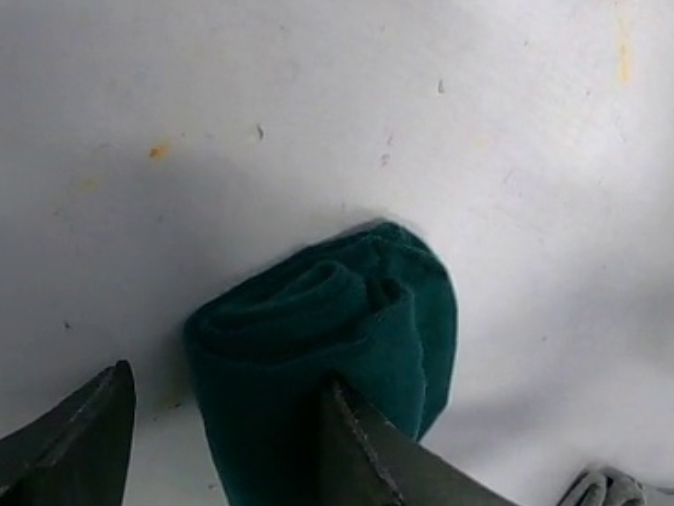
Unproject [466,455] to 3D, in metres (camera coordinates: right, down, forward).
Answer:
(0.045, 0.071, 0.255)

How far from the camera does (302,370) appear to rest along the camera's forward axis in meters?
0.139

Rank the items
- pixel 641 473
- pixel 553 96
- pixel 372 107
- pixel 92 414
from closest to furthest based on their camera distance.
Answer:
pixel 92 414
pixel 372 107
pixel 553 96
pixel 641 473

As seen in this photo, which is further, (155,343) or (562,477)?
(562,477)

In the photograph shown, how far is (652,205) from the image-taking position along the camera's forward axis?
0.260 m

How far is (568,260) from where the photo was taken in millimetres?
240

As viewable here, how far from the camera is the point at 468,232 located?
0.201 metres

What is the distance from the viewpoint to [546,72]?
0.193m

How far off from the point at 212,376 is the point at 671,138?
180 mm

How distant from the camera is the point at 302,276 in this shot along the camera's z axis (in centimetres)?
15.5

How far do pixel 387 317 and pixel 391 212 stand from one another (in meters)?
0.038

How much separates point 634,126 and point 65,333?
0.179m

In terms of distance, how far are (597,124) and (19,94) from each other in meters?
0.164

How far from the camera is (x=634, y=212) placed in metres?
0.255

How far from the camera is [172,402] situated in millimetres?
158

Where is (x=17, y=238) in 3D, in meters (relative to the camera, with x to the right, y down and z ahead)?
(-0.055, -0.003, 0.120)

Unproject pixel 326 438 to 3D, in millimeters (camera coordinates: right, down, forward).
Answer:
(-2, 32, 124)

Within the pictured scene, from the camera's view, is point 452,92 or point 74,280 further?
point 452,92

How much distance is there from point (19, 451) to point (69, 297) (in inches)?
1.77

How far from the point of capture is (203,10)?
12.6 centimetres

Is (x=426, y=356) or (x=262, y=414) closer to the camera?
(x=262, y=414)

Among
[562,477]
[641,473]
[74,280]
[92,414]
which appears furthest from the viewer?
[641,473]

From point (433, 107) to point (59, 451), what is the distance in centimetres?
11.6
